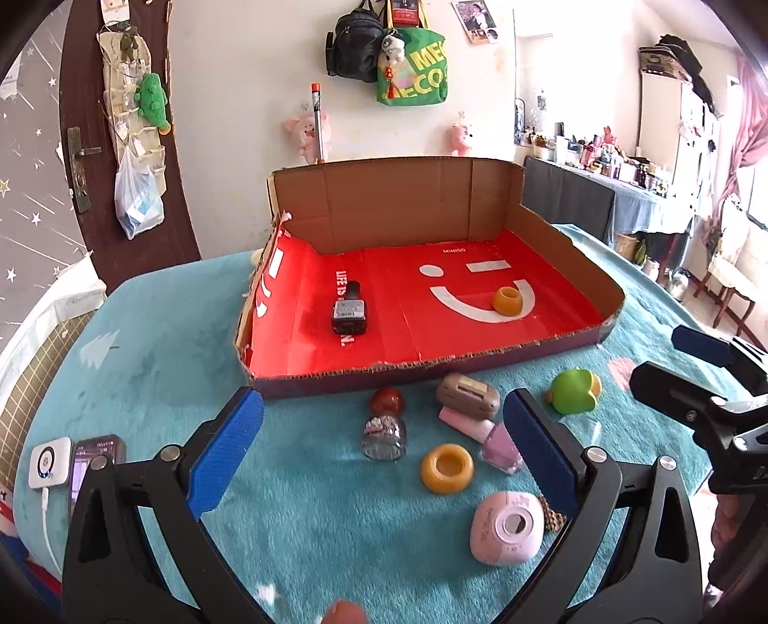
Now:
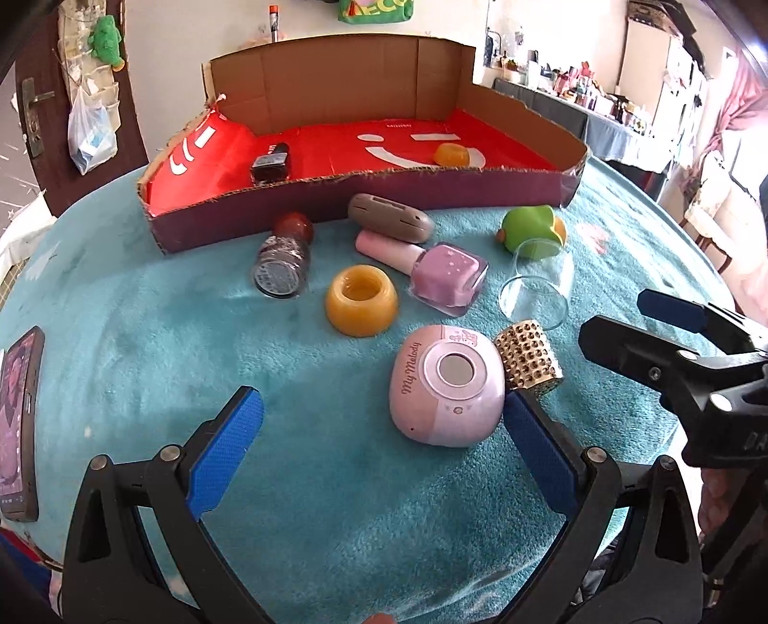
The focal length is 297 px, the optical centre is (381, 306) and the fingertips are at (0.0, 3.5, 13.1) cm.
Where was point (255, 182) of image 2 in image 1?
[338, 335]
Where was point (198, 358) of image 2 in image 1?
[317, 509]
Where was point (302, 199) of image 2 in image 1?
[394, 375]
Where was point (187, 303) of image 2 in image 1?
[297, 459]
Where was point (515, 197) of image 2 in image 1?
[561, 347]
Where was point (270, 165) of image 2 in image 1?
[351, 318]
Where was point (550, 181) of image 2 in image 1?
[592, 333]
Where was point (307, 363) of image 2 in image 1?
[409, 516]
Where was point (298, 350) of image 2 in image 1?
[402, 506]
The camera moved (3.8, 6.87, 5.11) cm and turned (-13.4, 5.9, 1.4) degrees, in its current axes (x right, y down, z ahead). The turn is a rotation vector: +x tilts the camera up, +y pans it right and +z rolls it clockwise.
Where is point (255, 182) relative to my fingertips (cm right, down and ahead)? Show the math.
Match in image 1: (338, 335)
Lens distortion: too large to triangulate
Depth: about 23.1 cm
Right of the camera: about -11.3 cm
Down from the camera: about -11.1 cm
From the fingertips = (right, down, depth) - fingertips = (-11.3, -11.1, 23.1) - (0.0, 3.5, 13.1) = (-11.3, -14.6, 10.0) cm
Would the fingertips close on that exact spot? no
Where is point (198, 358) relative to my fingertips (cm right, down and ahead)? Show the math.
Match in image 1: (317, 509)
Lens distortion: too large to triangulate
Depth: about 13.0 cm
Right of the camera: about -9.4 cm
Down from the camera: about 2.7 cm
From the fingertips = (right, down, depth) - fingertips = (-9.4, 2.7, 13.0) - (0.0, 3.5, 13.1) = (-9.4, -0.8, -0.1) cm
Would the fingertips close on that exact spot? no
